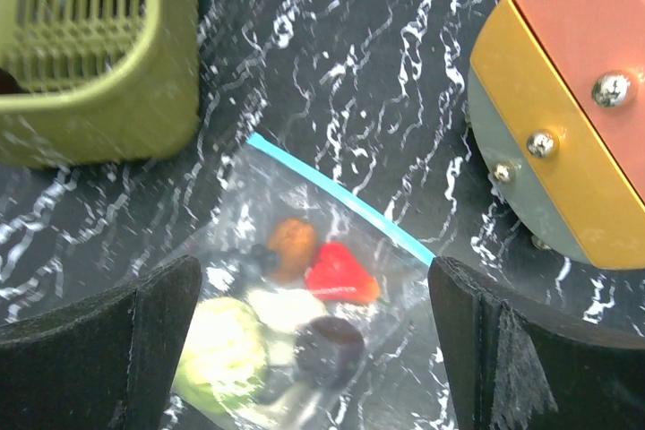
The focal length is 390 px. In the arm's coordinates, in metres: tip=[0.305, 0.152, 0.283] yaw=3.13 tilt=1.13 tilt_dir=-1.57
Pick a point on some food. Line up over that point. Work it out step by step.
Food: pixel (339, 281)
Going straight down, the gripper lands at: (332, 297)
Gap right in the image ≈ 0.007 m
Gap up in the image ≈ 0.016 m
Image right, in the arm's axes = (cos(yaw), sin(yaw)) = (cos(3.13), sin(3.13)) = (-1.000, 0.012)
Image up, in the arm's axes = (-sin(yaw), cos(yaw)) = (-0.012, -1.000)
Move = gap right * image right + gap up * image up = 0.007 * (-1.000, 0.012) + 0.016 * (-0.012, -1.000) = (-0.007, -0.016) m
Target = tip + move = (0.305, 0.152) + (-0.007, -0.016) = (0.298, 0.136) m
Length of the move = sqrt((-0.007)^2 + (-0.016)^2) = 0.017 m
Lined up before moving (within 0.02 m)? 0.017 < 0.02, so yes
